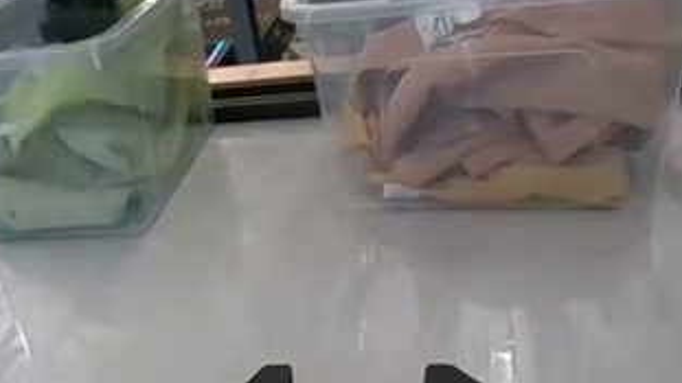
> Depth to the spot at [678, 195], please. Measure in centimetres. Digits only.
48.3
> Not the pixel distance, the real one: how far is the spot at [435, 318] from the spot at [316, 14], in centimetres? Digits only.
19.8
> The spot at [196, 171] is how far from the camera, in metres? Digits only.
0.617
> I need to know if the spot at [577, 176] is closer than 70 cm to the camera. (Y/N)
Y.
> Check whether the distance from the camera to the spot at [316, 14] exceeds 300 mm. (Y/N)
Y.
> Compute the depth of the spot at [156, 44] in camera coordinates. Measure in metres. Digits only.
0.547
